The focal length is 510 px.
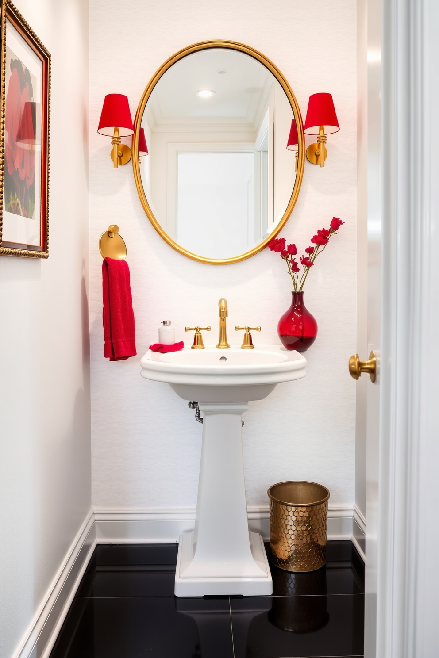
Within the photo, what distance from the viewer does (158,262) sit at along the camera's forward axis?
212 centimetres

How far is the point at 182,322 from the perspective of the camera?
2127 millimetres

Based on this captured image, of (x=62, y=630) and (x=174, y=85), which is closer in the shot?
(x=62, y=630)

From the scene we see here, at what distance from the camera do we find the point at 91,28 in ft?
6.75

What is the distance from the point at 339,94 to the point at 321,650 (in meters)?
2.00

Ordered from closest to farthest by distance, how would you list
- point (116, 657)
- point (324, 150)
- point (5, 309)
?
point (5, 309) < point (116, 657) < point (324, 150)

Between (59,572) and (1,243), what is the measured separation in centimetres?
108

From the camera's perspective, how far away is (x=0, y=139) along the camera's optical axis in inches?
43.1

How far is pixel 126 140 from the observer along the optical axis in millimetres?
2094

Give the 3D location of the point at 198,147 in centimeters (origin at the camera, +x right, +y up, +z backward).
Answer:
(-8, 74, -209)

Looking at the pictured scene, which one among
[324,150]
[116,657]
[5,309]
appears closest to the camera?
[5,309]

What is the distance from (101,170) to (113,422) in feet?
3.43

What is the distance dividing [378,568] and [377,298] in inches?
16.5

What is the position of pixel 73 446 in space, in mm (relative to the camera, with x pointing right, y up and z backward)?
(-527, -425, -1858)

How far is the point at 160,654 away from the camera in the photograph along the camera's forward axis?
58.5 inches

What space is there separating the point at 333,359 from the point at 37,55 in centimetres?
151

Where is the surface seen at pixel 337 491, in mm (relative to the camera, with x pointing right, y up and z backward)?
(504, -696, -2195)

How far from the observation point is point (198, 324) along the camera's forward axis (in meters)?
2.13

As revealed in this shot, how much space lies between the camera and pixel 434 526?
27.7 inches

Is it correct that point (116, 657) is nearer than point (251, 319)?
Yes

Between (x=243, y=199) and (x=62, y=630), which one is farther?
(x=243, y=199)

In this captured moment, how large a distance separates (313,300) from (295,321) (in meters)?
0.20

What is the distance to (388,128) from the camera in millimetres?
735
